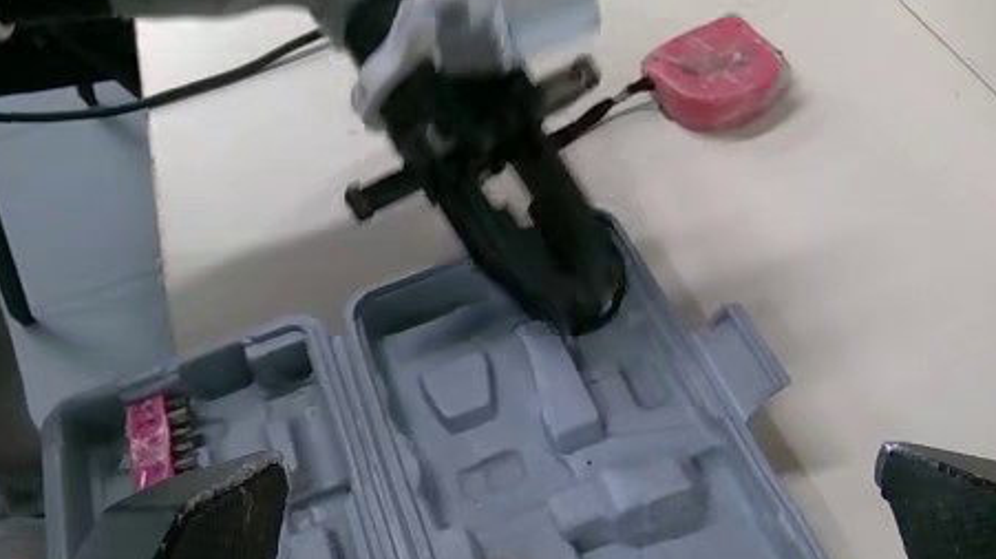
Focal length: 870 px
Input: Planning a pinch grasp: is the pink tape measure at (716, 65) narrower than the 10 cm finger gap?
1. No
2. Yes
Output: 2.
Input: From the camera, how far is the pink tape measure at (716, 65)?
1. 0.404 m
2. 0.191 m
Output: 1.
